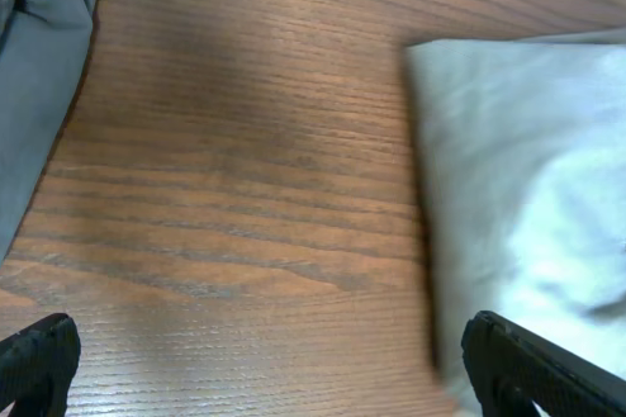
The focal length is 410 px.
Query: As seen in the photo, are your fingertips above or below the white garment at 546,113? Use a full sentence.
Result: In the photo, the fingertips are below the white garment at 546,113.
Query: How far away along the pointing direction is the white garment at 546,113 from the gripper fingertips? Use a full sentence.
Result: In the pointing direction, the distance still to close between the jaws and the white garment at 546,113 is 0.196 m.
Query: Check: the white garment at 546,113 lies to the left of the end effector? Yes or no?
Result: no
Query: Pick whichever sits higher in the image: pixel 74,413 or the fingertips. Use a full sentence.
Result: In the image, the fingertips appear higher than pixel 74,413.
